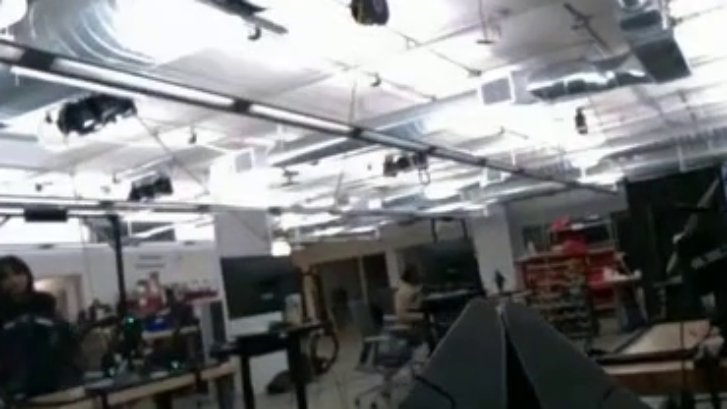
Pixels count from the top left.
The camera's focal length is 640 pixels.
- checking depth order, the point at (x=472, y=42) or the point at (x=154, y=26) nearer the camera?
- the point at (x=154, y=26)
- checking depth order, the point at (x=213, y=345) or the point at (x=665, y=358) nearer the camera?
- the point at (x=665, y=358)
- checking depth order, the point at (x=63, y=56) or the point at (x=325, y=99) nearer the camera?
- the point at (x=63, y=56)
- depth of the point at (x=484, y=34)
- 4.39 m
